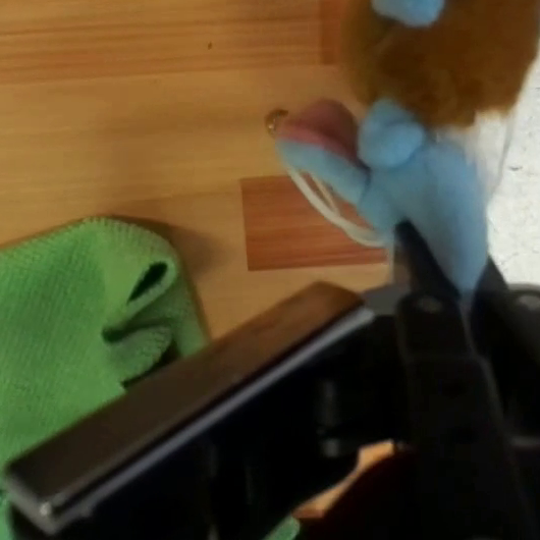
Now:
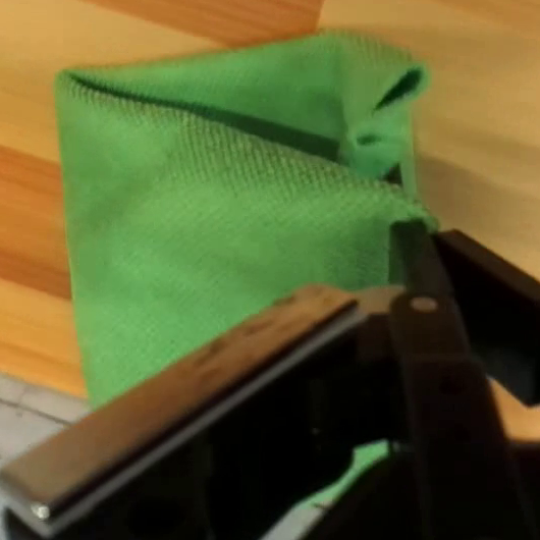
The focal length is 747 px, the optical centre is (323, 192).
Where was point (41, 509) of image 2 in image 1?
on the gripper
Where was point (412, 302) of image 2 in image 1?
on the gripper
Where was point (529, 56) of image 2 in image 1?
[57, 107]
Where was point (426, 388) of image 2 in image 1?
on the gripper
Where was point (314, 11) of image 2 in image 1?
out of view
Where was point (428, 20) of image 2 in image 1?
out of view
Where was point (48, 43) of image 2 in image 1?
out of view
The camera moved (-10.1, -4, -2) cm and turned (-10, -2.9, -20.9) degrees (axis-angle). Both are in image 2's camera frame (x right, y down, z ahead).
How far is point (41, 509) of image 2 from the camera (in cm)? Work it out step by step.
Match in image 1: it moves with the camera, so can't triangulate
Depth by eye: about 7.9 cm
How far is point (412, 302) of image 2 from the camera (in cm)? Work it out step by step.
Match in image 1: it moves with the camera, so can't triangulate
Depth by eye: about 12.4 cm
